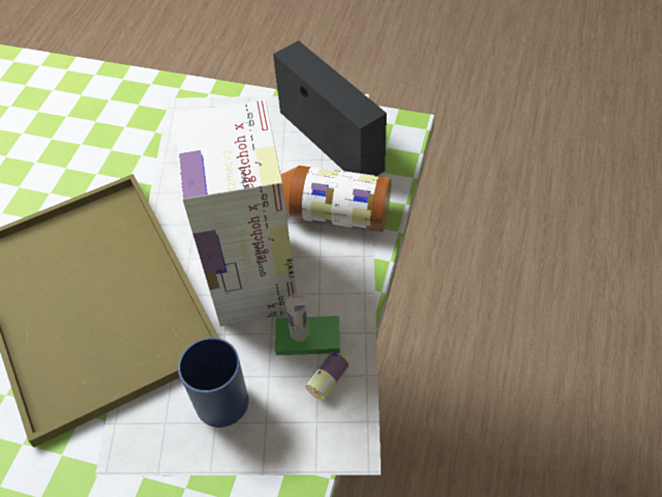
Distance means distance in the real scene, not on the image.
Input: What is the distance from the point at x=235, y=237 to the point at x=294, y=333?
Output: 15.3 cm.
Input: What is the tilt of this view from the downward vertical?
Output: 36 deg.
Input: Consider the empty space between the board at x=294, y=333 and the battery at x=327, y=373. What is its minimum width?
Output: 0.8 cm.
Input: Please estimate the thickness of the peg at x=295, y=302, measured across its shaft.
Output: 2.2 cm.
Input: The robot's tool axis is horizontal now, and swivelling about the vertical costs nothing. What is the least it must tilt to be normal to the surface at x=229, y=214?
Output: 0 deg.
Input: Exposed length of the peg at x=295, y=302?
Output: 6.8 cm.
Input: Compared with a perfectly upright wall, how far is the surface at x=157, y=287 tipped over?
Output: 90 deg.
